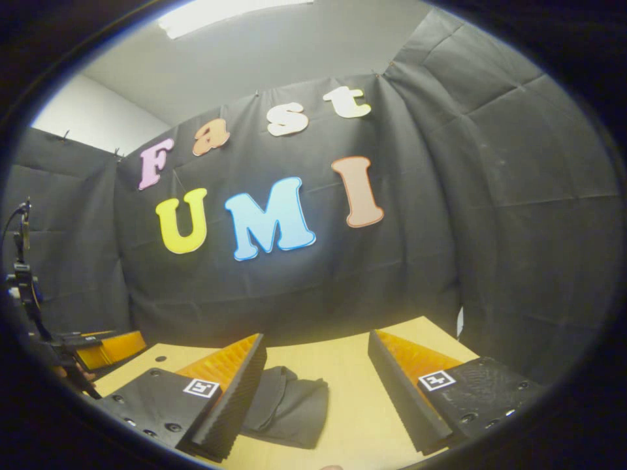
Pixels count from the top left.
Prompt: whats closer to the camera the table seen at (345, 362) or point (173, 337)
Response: Going with the table seen at (345, 362).

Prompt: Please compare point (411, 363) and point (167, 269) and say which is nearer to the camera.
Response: Point (411, 363) is closer to the camera.

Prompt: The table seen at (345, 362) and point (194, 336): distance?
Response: roughly 74.4 cm

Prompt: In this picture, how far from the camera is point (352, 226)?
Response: The camera is 76.0 cm from point (352, 226).

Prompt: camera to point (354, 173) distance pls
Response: Close to 78.9 cm.

